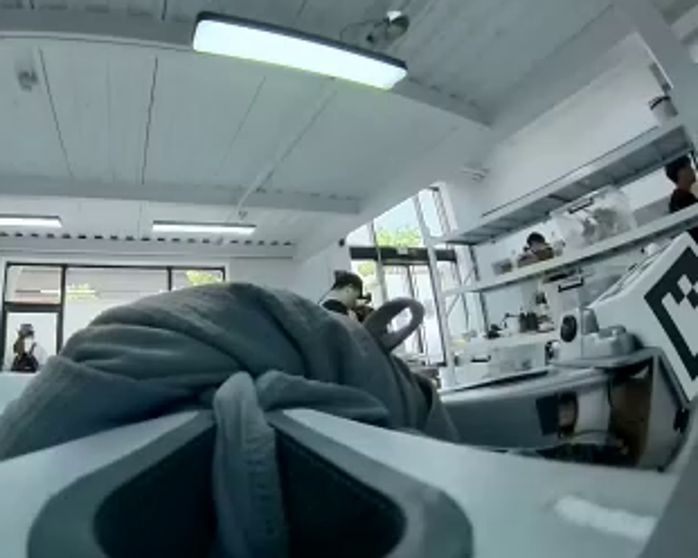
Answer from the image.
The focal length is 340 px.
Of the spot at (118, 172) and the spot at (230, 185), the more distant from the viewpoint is the spot at (230, 185).
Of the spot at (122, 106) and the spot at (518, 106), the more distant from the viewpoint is the spot at (518, 106).
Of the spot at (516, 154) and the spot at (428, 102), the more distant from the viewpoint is the spot at (516, 154).
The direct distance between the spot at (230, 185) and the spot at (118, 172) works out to 1.20 meters.
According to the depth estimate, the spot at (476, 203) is 8.33 meters from the camera.
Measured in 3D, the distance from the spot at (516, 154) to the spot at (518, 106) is 4.94 meters.
